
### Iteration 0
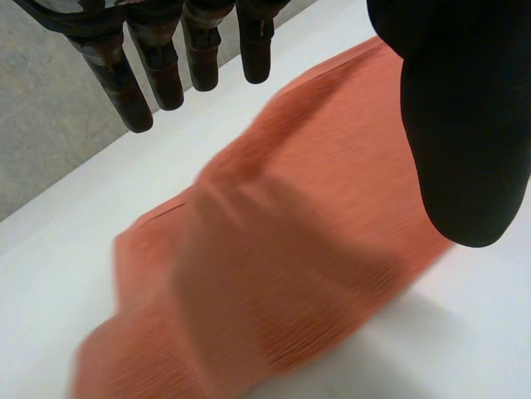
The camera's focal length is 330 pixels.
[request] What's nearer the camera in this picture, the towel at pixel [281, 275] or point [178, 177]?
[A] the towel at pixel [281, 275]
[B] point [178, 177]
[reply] [A] the towel at pixel [281, 275]
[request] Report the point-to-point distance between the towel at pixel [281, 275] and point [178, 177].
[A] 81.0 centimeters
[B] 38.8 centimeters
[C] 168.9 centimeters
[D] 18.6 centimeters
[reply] [D] 18.6 centimeters
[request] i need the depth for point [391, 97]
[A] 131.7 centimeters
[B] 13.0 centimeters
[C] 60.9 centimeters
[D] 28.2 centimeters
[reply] [D] 28.2 centimeters

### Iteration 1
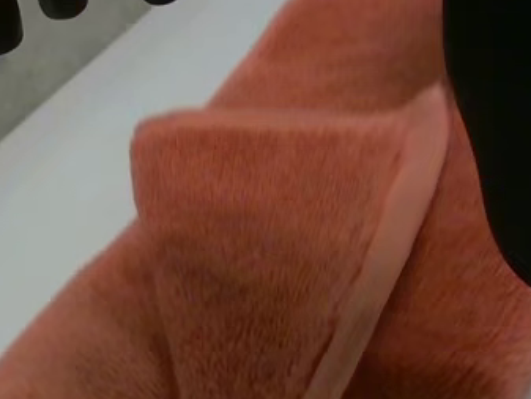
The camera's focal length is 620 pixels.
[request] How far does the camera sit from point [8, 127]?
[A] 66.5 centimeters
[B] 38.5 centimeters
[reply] [A] 66.5 centimeters

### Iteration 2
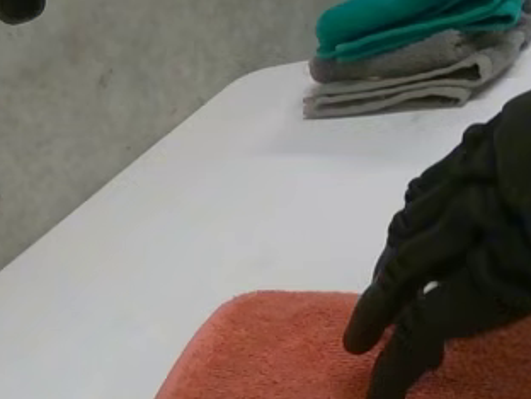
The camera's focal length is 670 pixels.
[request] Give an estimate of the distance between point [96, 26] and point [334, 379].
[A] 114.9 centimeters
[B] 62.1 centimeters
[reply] [B] 62.1 centimeters
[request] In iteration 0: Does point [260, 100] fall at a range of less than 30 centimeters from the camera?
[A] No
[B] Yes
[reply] [A] No
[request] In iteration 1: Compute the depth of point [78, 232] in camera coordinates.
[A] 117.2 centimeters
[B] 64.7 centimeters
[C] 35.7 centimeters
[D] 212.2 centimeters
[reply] [C] 35.7 centimeters
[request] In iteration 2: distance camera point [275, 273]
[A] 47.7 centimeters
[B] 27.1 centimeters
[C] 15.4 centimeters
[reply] [A] 47.7 centimeters
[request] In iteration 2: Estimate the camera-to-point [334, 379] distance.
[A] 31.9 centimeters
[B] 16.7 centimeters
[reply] [A] 31.9 centimeters
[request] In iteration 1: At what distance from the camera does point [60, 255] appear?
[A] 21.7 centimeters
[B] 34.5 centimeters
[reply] [B] 34.5 centimeters
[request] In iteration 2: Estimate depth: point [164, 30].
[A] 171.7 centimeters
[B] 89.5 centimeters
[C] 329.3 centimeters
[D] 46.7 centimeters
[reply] [B] 89.5 centimeters
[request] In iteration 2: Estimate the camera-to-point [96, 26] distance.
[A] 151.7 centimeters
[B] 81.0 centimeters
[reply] [B] 81.0 centimeters
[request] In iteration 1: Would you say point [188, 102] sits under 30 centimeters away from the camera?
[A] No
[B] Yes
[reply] [A] No
